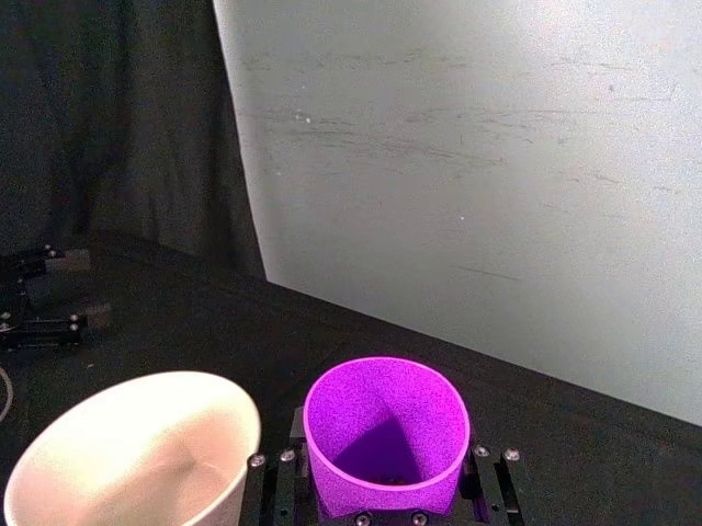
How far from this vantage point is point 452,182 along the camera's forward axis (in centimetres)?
71.9

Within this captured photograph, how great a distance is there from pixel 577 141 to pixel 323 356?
0.46 meters

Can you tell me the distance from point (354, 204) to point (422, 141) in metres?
0.19

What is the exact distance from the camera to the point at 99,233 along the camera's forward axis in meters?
0.81

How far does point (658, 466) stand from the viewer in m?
0.33

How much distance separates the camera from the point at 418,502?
11.7cm

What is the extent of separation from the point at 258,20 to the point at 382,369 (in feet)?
2.80

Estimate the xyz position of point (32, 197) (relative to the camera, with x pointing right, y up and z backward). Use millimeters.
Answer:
(-576, 120, -776)

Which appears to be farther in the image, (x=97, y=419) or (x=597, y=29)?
(x=597, y=29)

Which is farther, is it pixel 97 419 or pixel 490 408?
pixel 490 408

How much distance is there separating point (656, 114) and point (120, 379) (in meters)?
0.70

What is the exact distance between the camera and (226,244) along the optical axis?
926 mm

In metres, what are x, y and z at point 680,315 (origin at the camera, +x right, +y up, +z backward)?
(0.465, -0.072, -0.602)

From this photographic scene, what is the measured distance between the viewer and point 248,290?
590 mm

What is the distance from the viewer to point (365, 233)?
85.7cm

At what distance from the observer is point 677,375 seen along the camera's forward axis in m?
0.63

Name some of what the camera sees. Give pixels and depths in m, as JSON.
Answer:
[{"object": "cup", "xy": [386, 422], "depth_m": 0.166}]

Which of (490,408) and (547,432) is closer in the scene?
(547,432)
